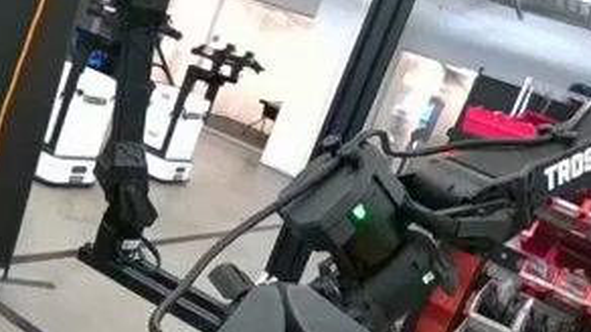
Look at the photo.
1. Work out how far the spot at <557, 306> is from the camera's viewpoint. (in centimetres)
213 centimeters
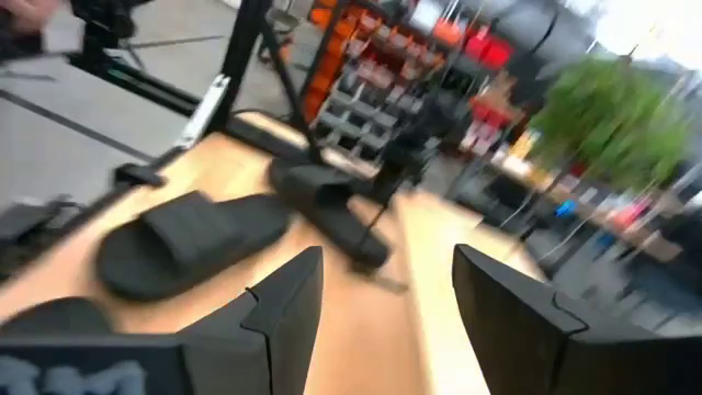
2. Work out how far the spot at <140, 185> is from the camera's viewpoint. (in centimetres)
46 centimeters
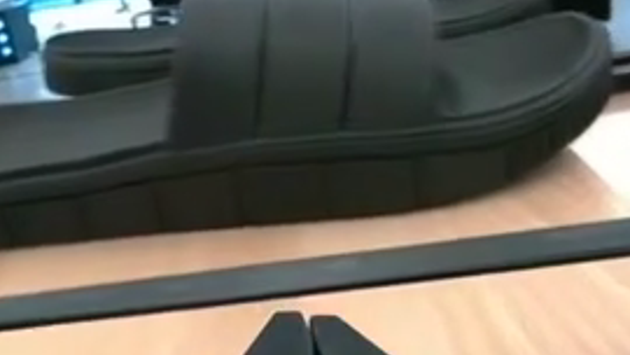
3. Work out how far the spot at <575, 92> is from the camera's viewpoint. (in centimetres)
20 centimeters
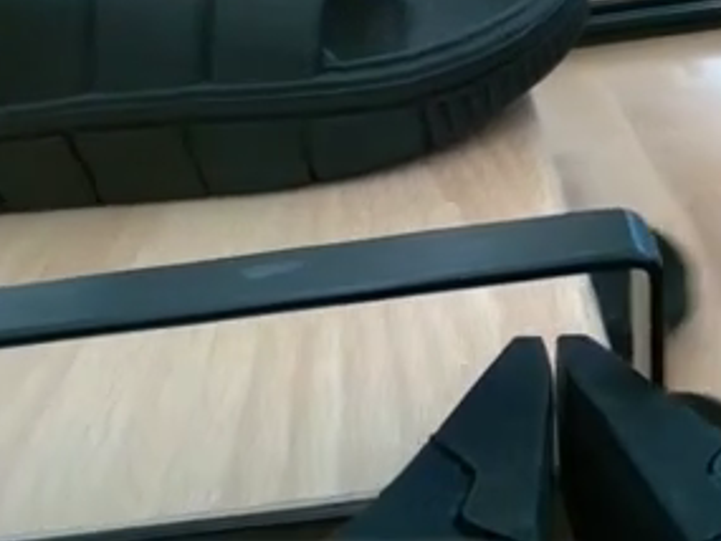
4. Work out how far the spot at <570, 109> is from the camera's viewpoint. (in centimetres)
51 centimeters
